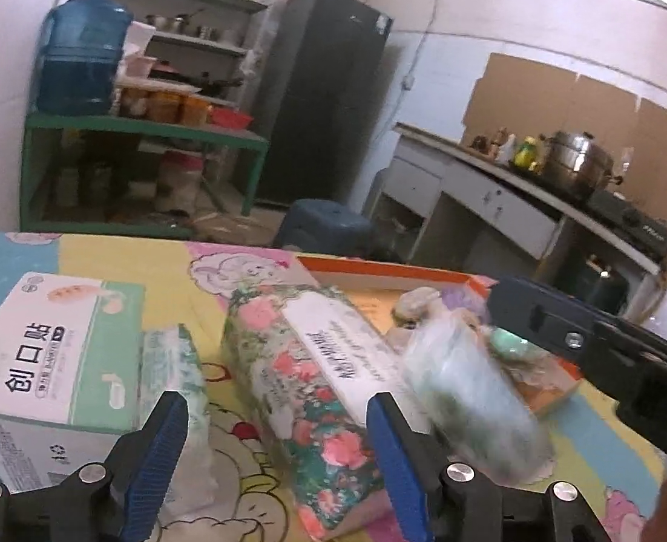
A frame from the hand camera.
Which object has the greater depth, the point at 100,182 or the point at 221,219?
The point at 100,182

distance from camera to the point at 161,86?
Around 99.6 cm

Range to the point at 381,322?
Around 36.2 cm

How much is the distance from the point at 221,219 to the point at 161,86?
Around 49.1 cm

Tell me the distance from the camera to the point at 326,401.
Around 15.9 cm

Distance to the point at 377,129 exceeds distance to the point at 525,164 by how much?
Around 93.6 cm

